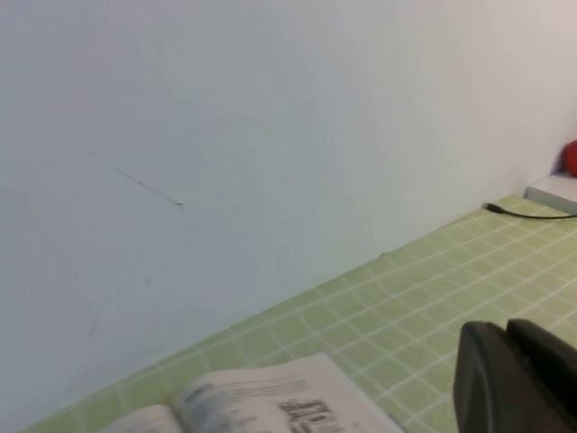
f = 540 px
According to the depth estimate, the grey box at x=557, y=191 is 42.0 inches from the camera.
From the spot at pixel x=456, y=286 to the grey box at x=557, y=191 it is 16.2 inches.
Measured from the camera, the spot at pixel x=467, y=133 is 35.0 inches away.
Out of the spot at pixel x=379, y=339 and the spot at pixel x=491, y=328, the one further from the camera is the spot at pixel x=379, y=339.
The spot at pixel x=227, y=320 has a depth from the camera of 27.4 inches.
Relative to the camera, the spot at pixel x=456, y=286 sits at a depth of 31.7 inches.
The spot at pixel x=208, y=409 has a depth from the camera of 21.7 inches.
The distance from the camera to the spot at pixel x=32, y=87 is 17.6 inches.
